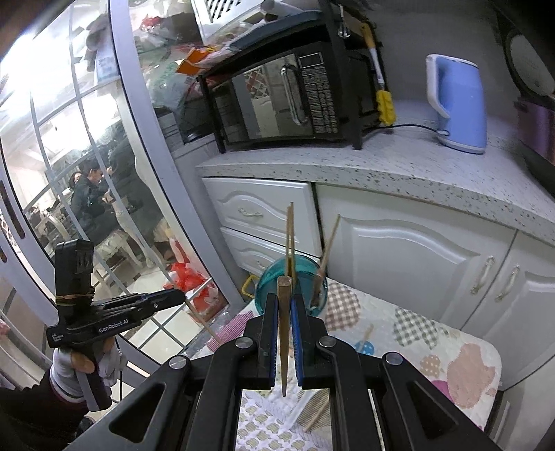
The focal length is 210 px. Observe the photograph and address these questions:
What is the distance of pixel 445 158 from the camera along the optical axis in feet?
1.05

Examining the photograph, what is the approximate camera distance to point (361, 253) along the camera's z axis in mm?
490

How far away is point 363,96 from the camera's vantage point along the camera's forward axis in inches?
17.21

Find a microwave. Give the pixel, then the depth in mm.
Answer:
(277, 93), 437 mm

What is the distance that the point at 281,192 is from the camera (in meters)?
0.50

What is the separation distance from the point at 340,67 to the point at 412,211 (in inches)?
12.68

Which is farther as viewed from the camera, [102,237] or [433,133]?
[102,237]

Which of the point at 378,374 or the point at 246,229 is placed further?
the point at 246,229

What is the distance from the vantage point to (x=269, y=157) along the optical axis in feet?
1.68

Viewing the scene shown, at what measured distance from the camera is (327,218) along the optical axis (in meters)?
0.49

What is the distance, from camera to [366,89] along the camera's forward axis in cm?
44.3

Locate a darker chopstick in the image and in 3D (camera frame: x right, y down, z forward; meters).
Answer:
(283, 333), at (0.002, 0.051, 0.118)

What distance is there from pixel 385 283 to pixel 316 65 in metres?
0.54

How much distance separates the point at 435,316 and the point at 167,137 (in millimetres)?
1036

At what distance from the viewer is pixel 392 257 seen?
0.43 m

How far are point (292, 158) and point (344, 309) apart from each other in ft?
1.16

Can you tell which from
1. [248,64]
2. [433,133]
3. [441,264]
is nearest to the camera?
[441,264]

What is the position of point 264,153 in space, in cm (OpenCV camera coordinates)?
(-4.5, -25.8, 55.9)

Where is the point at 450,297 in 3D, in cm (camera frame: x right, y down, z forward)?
(39.5, 11.8, 36.9)

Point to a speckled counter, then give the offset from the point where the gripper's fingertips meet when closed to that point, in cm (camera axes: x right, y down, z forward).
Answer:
(398, 162), offset (21.8, -19.0, 20.0)

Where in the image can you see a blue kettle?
(457, 103)
